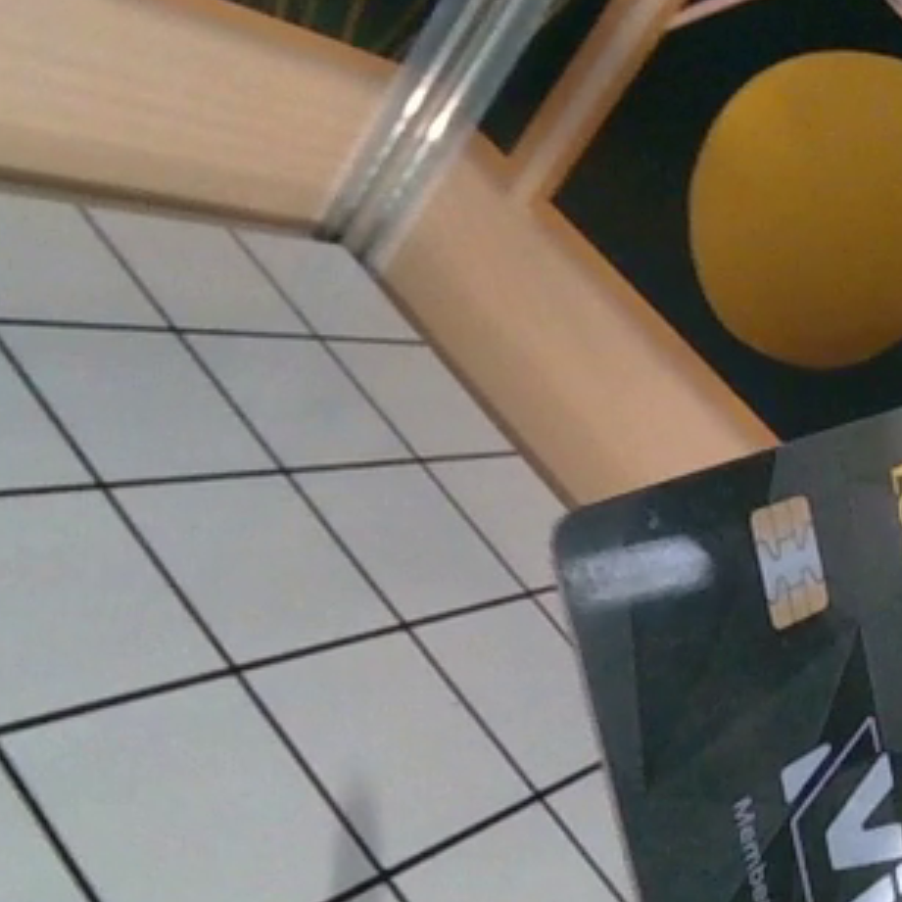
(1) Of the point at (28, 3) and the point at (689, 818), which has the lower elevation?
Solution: the point at (28, 3)
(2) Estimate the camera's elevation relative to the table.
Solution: 12.5 inches
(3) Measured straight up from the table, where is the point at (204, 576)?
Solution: 0.0 inches
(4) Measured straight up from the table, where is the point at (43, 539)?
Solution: 0.0 inches
